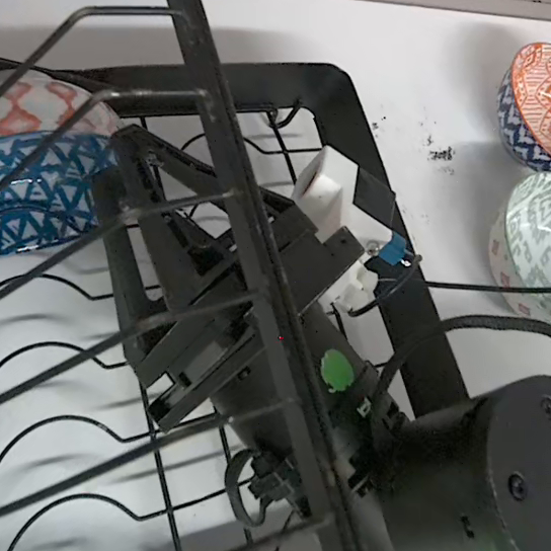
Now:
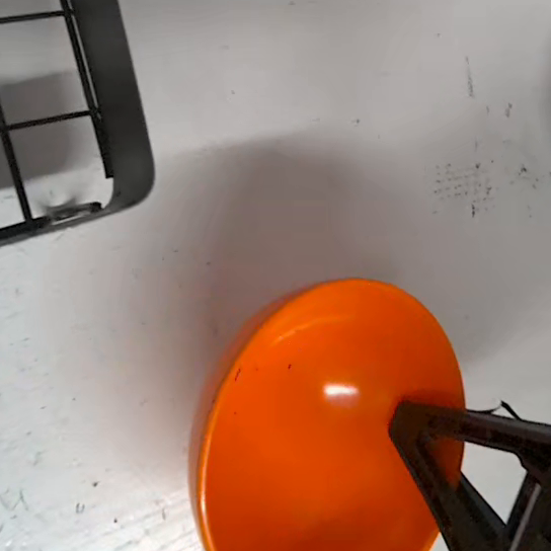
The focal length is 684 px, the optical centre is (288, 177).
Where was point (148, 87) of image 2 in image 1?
hidden
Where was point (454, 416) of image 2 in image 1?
out of view
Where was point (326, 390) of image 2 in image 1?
out of view
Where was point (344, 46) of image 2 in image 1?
out of view
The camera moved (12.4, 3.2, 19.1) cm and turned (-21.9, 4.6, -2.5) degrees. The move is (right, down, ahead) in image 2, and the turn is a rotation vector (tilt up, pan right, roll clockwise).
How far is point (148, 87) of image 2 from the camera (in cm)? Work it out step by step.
In image 1: hidden, so can't triangulate
Depth ≈ 29.1 cm
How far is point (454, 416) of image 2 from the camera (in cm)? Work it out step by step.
In image 1: out of view, so can't triangulate
Depth ≈ 25.8 cm
